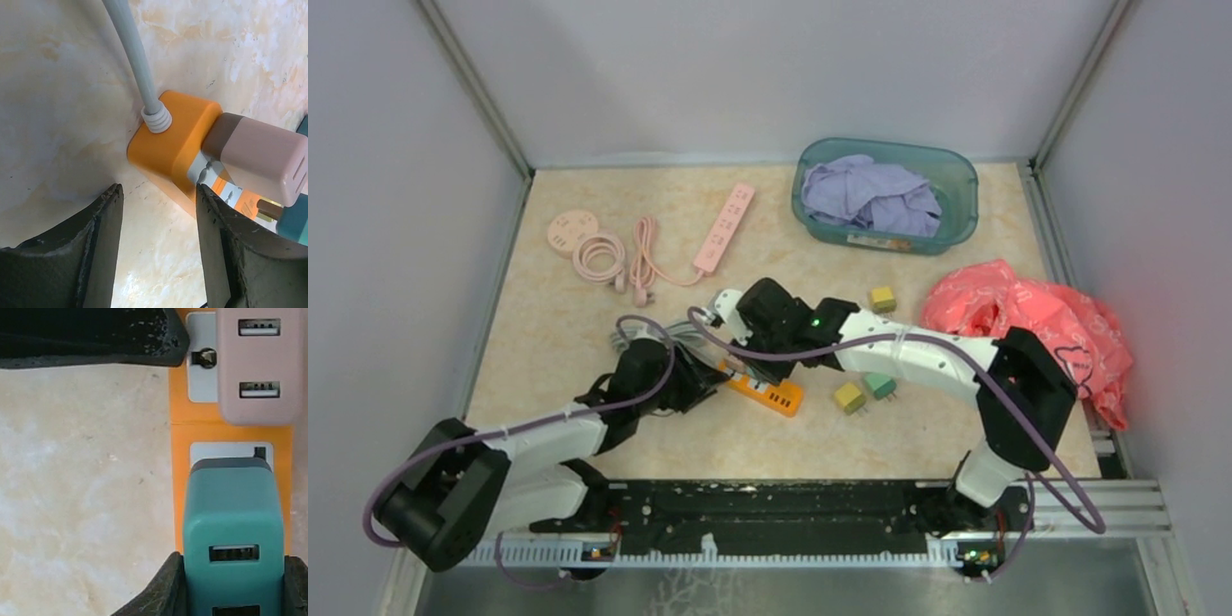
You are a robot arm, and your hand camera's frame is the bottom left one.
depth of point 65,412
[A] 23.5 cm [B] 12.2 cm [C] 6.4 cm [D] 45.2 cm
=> [A]
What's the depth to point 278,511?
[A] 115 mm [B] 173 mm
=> [A]
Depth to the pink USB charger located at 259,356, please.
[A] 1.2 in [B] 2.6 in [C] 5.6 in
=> [C]
